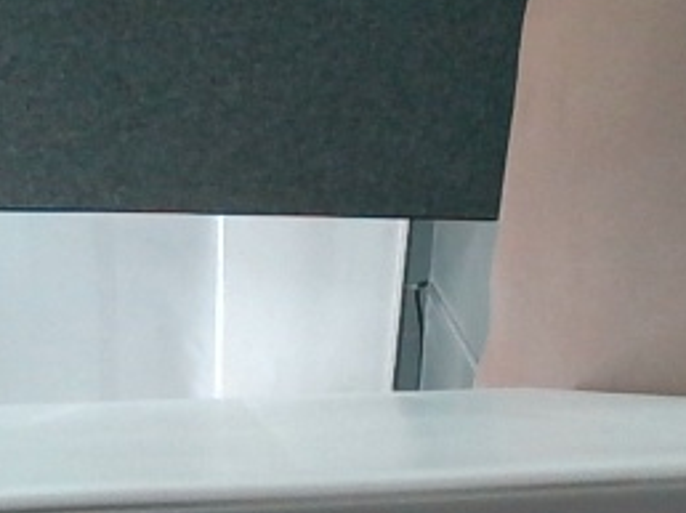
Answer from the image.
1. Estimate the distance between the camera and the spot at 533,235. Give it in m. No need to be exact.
Depth: 0.53 meters.
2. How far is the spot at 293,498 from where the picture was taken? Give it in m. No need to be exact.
Maybe 0.11 meters.
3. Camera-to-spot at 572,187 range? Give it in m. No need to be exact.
I'd estimate 0.47 meters.
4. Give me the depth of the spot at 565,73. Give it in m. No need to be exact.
I'd say 0.49 meters.
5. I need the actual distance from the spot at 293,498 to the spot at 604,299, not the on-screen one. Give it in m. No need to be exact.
I'd say 0.34 meters.
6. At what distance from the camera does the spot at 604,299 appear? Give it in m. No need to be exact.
I'd say 0.43 meters.
